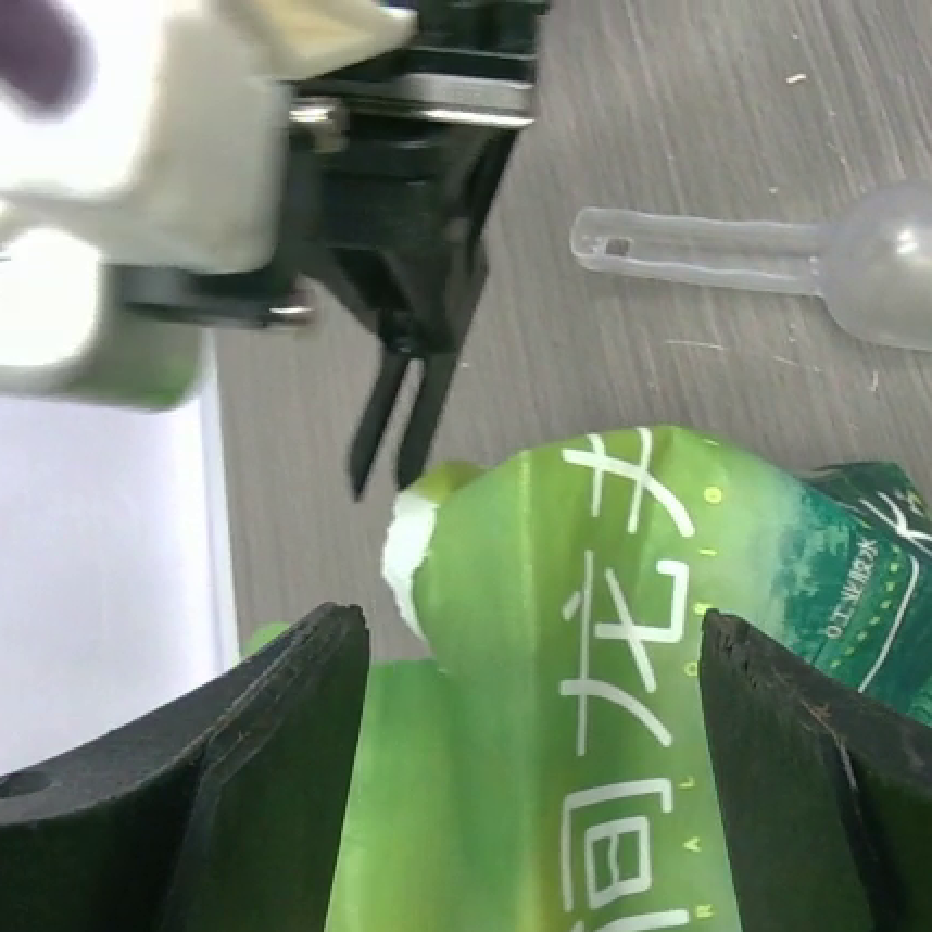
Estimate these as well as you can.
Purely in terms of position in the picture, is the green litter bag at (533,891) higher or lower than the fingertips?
Lower
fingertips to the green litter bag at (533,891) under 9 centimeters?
Yep
